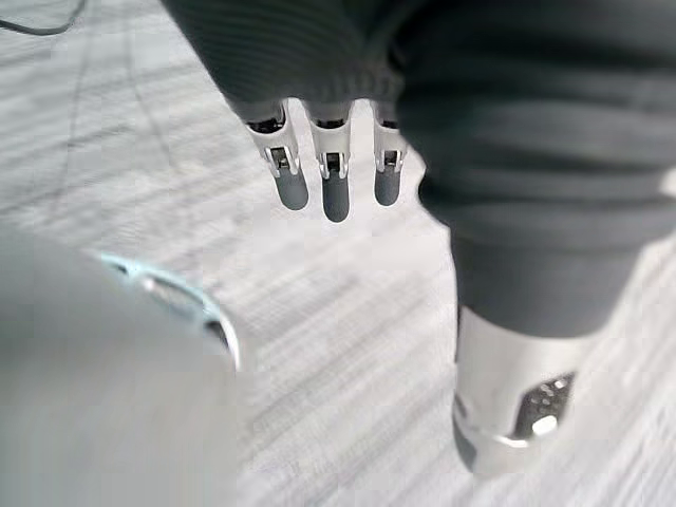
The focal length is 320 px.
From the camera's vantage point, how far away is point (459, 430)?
9.8cm

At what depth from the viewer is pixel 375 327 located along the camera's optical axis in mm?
606

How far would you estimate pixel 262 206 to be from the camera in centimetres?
54.0

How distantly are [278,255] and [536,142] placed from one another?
51.9cm

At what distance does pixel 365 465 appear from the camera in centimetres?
56.3

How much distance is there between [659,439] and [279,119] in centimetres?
160.1

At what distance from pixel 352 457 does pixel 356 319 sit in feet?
0.781

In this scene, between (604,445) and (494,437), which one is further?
(604,445)

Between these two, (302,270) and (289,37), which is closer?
(289,37)

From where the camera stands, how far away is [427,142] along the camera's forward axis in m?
0.051

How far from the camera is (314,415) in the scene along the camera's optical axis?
534 mm

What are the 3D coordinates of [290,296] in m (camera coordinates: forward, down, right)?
(0.542, 0.056, -0.094)

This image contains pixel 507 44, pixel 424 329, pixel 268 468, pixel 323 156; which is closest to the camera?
pixel 507 44

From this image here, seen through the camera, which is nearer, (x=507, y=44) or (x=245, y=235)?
(x=507, y=44)

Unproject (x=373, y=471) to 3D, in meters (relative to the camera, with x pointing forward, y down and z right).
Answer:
(0.568, 0.373, 0.050)

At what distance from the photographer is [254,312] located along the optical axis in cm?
51.2

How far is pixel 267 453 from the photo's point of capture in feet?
1.621

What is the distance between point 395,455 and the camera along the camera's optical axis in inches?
23.26

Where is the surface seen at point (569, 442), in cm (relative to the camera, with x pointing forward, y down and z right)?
(82.4, 46.7, 58.6)

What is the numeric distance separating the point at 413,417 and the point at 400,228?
0.376 m

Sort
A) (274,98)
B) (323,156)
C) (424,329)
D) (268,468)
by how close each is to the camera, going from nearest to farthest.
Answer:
1. (274,98)
2. (323,156)
3. (268,468)
4. (424,329)

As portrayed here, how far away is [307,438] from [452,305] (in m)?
0.396

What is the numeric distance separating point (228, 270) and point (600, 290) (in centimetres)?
50.8
